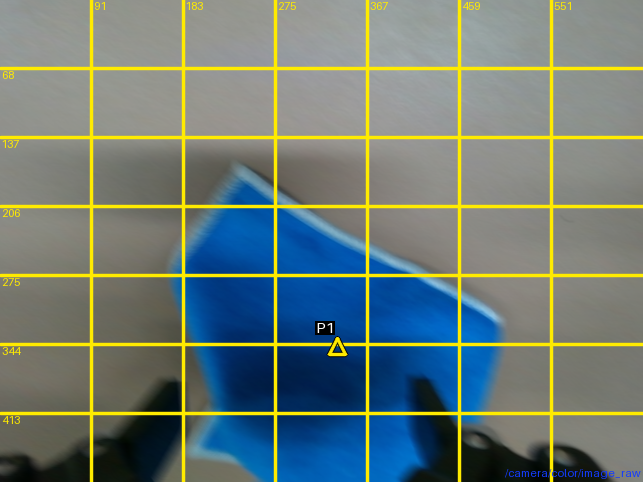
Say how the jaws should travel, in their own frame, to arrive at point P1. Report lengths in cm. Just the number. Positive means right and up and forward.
[+1.8, +0.5, +2.9]

